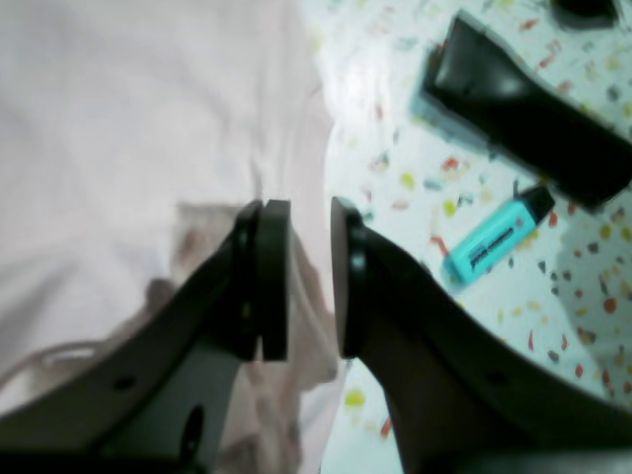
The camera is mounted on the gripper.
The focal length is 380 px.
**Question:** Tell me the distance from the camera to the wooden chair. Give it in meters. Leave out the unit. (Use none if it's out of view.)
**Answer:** none

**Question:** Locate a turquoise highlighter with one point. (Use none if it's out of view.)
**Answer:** [493, 238]

